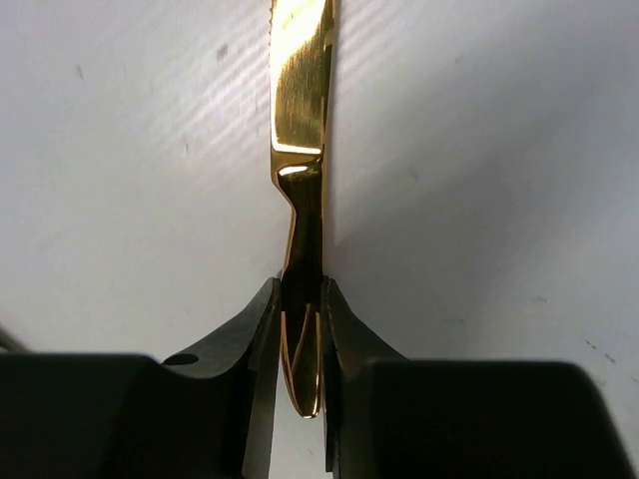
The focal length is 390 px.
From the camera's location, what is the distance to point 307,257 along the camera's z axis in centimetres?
14.1

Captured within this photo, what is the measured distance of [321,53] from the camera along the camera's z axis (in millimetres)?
119

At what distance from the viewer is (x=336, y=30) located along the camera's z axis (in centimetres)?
11.8

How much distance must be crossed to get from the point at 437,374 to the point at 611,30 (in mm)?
128

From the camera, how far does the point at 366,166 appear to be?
13.2 centimetres

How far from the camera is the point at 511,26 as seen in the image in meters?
0.11

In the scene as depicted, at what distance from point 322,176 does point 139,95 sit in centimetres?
6.9

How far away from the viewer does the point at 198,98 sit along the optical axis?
13.1 cm

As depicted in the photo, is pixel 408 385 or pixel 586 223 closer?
pixel 408 385

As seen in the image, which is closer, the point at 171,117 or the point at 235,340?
the point at 235,340

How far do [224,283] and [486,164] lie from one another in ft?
0.35

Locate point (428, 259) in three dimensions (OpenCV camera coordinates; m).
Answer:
(0.039, 0.005, 0.141)

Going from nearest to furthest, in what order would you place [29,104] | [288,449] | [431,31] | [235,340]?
[235,340] → [431,31] → [29,104] → [288,449]

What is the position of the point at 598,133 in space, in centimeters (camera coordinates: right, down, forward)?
(8.6, -3.5, 12.0)

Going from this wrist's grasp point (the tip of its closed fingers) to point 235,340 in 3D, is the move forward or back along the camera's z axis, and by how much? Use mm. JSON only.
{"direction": "back", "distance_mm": 62}

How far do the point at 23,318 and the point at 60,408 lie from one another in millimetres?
184

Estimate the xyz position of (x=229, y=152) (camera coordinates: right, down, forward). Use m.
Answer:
(-0.032, -0.033, 0.136)

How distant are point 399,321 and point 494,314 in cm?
3.5

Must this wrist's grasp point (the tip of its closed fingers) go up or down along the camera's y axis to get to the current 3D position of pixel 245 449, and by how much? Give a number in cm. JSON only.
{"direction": "down", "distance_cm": 1.9}

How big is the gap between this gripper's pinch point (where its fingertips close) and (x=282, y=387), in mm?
50

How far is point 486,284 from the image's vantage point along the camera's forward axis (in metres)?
0.14

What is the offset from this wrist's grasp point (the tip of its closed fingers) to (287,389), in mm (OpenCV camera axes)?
(-8, 46, 20)

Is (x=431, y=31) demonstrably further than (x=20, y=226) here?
No

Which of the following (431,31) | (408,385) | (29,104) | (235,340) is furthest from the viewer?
(29,104)

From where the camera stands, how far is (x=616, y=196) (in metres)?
0.12

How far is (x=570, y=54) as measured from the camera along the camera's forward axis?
113mm

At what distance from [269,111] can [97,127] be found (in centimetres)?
6.4
